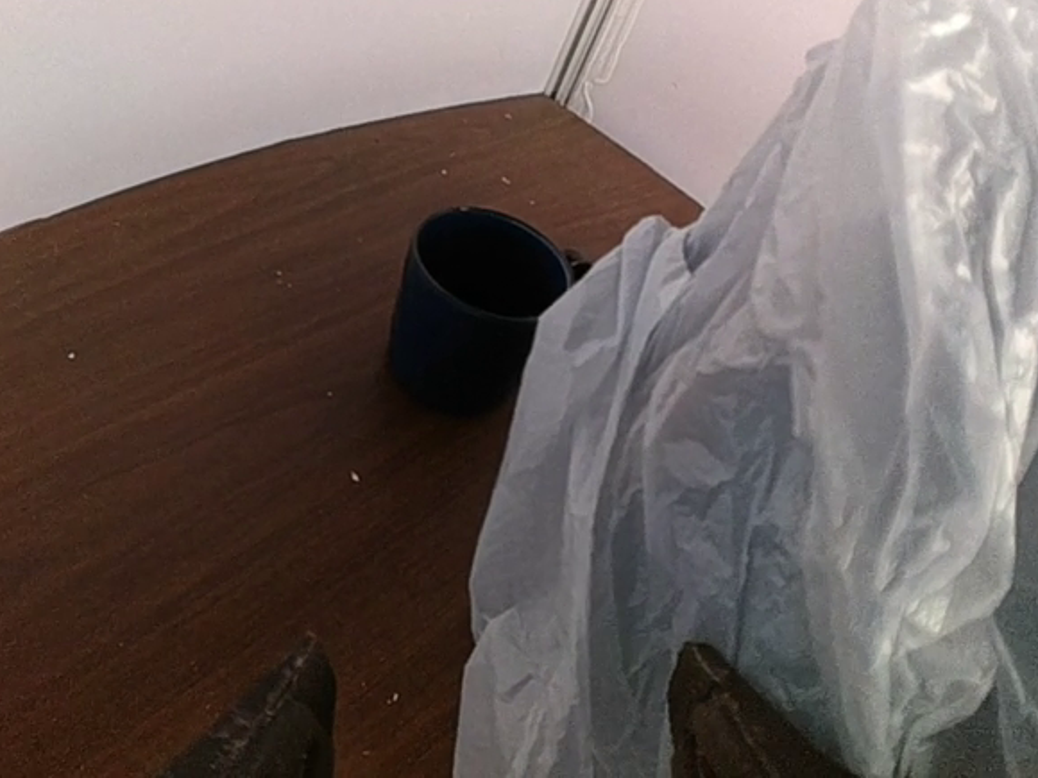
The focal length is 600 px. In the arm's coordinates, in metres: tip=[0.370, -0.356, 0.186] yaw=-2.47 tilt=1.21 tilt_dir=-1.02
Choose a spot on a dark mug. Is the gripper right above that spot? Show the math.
Dark mug: pixel (484, 272)
Going straight down, the gripper lands at: (379, 766)
Gap right in the image ~ 0.024 m
Gap up in the image ~ 0.263 m
Image right, in the arm's axes = (cos(yaw), sin(yaw)) = (cos(-2.47), sin(-2.47)) = (-0.783, -0.622)
Image up, in the arm's axes = (-sin(yaw), cos(yaw)) = (0.622, -0.783)
Move = gap right * image right + gap up * image up = 0.024 * (-0.783, -0.622) + 0.263 * (0.622, -0.783) = (0.145, -0.221) m
Target = tip + move = (0.370, -0.356) + (0.145, -0.221) = (0.515, -0.577) m
Distance to move = sqrt(0.145**2 + (-0.221)**2) = 0.264 m
Lined up (within 0.02 m)? 0.264 >= 0.02, so no
